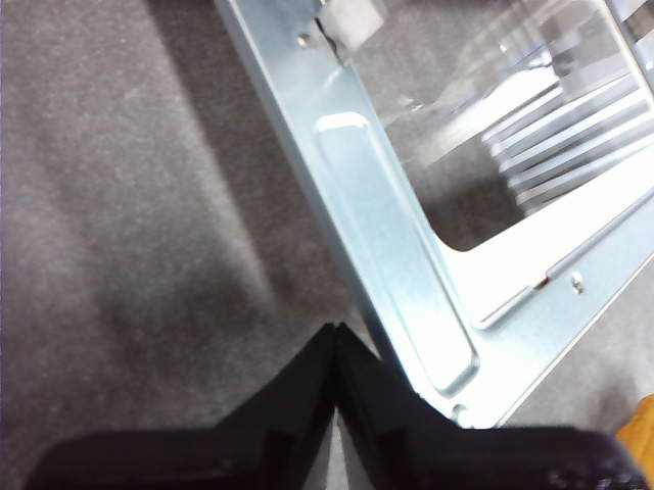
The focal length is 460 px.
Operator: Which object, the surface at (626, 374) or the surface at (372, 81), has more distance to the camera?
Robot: My answer is the surface at (626, 374).
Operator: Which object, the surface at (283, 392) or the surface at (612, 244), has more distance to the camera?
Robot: My answer is the surface at (612, 244).
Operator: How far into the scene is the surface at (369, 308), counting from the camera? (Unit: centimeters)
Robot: About 10.3 cm.
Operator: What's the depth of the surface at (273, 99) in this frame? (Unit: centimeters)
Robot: Maybe 10.4 cm.
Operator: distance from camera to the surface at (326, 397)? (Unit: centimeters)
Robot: 10.3 cm.
